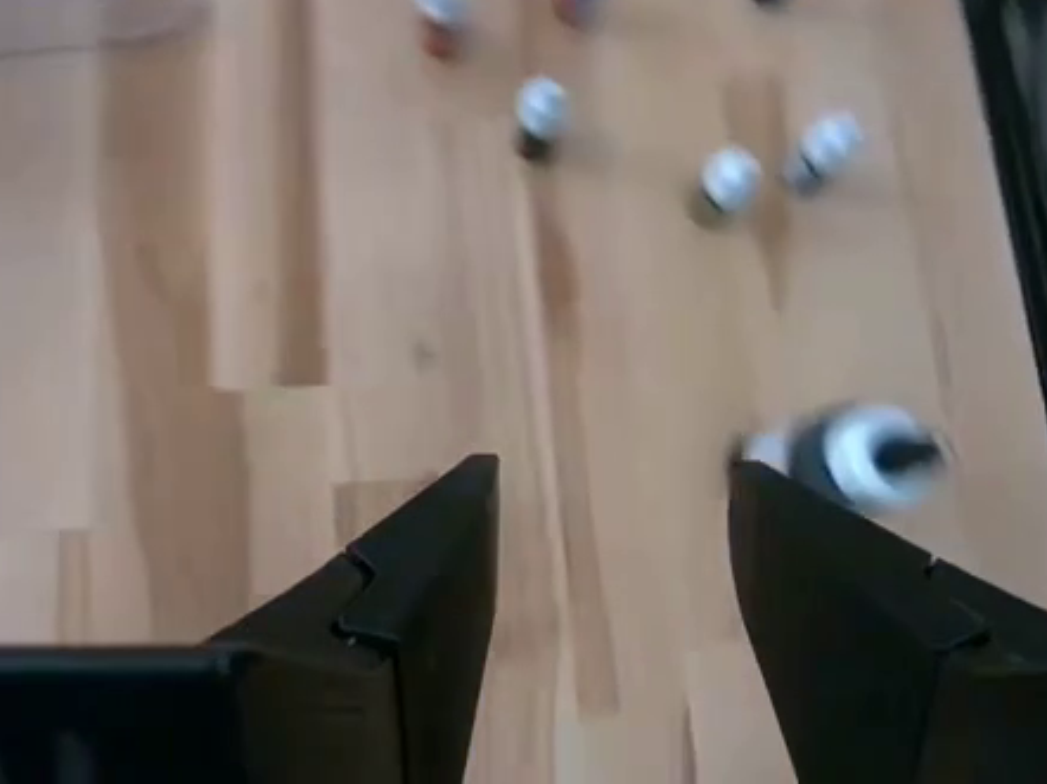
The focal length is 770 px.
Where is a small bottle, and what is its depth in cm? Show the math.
Position in the image: (823, 155)
Opposite edges: (789, 185), (854, 120)
Span in the image = sqrt((854 - 789)^2 + (185 - 120)^2) = 92 px
Physical span ≈ 4.1 cm
Depth = focal length * physical span / span in the image = 770 * 4.1 / 92 = 34.3 cm
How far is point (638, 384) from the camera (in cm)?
32.1
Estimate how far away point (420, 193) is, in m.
0.32
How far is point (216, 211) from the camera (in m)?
0.31
